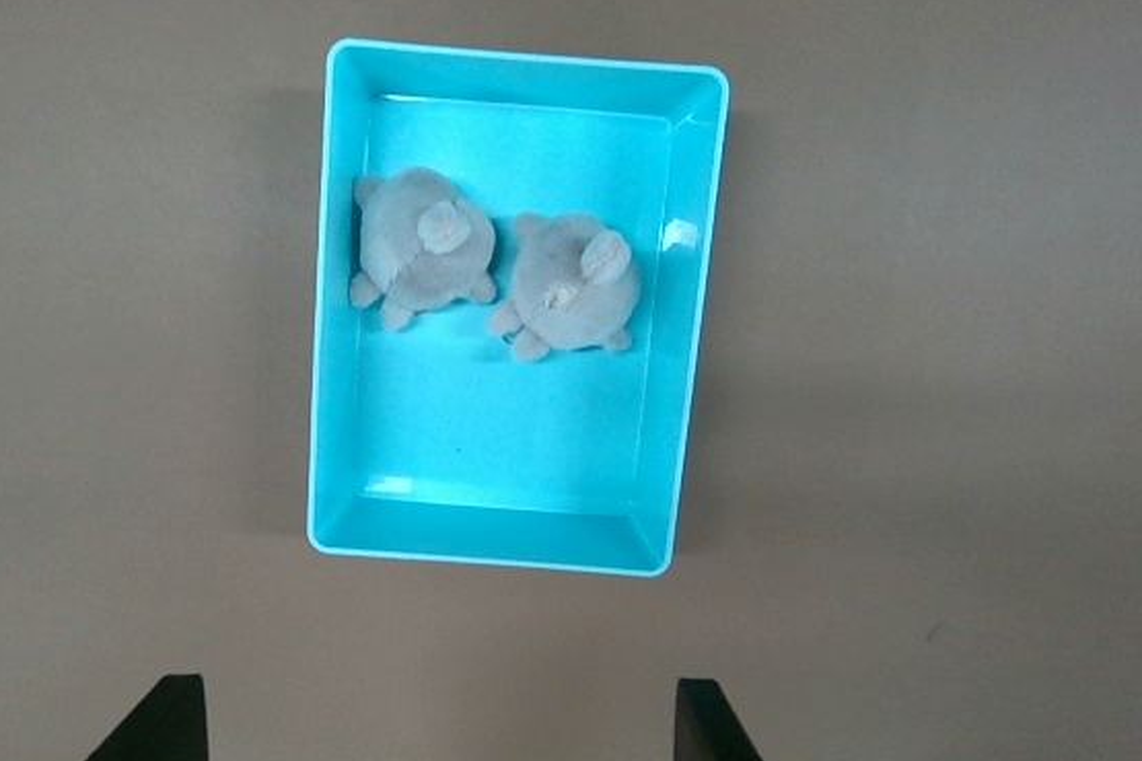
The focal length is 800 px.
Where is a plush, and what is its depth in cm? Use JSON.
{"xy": [426, 239], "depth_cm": 49.7}
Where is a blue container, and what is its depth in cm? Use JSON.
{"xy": [453, 451], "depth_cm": 61.8}
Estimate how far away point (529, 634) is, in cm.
64.5
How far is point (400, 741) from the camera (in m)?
0.663
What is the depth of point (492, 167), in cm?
58.0
